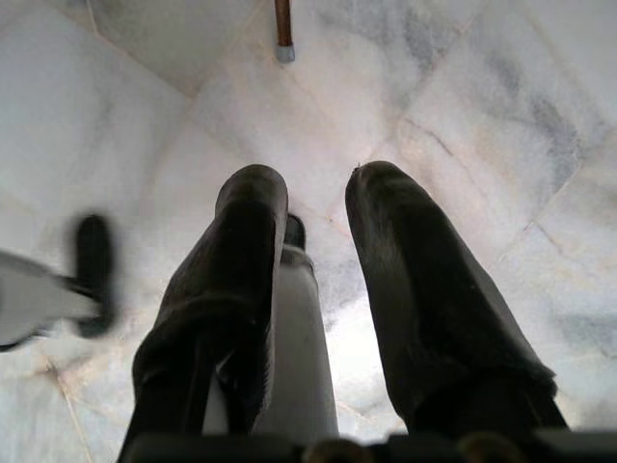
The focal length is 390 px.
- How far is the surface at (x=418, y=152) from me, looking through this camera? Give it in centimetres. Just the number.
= 54.9
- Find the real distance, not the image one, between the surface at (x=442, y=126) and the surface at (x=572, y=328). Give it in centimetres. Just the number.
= 37.7
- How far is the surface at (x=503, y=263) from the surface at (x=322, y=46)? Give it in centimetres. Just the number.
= 41.6
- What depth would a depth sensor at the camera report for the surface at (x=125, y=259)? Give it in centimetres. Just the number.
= 56.2
